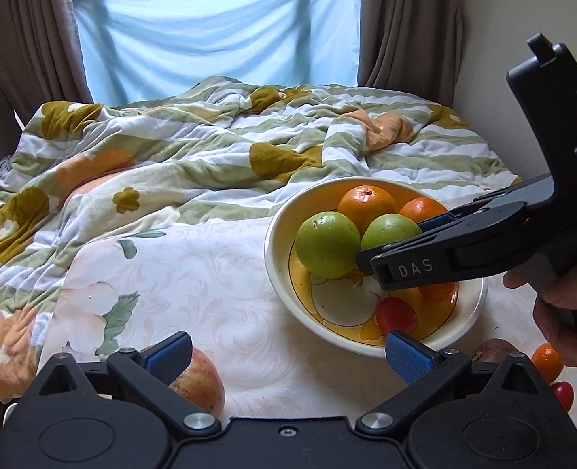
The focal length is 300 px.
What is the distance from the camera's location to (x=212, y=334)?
22.9 cm

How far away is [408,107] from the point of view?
0.973m

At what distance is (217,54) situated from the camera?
1.194m

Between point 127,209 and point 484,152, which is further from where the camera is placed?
point 484,152

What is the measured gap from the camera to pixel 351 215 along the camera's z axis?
262mm

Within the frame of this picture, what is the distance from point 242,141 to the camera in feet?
2.306

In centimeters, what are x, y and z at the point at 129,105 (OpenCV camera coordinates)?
(-66.9, -56.7, 107.3)

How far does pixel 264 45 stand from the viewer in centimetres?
120.1

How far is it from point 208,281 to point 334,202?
0.151 m

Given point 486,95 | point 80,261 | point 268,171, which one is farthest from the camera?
point 486,95

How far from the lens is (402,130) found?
82.3 centimetres

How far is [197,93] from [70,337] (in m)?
1.051

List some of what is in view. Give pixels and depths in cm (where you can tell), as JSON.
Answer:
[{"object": "rumpled striped quilt", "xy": [191, 153], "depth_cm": 73.4}, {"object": "small orange fruit", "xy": [548, 361]}, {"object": "cream bowl", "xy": [276, 242], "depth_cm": 25.9}, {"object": "small red fruit", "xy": [564, 393]}, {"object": "red-yellow apple", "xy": [204, 381], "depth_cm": 15.3}, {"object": "brownish fruit", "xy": [495, 349], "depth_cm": 17.2}]

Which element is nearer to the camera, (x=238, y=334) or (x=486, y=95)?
(x=238, y=334)

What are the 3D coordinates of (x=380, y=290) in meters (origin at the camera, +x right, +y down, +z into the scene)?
(0.079, 0.047, 0.249)

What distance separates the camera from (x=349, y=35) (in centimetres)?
120.3

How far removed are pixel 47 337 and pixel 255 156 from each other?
1.817ft

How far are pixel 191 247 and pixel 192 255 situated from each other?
0.011m
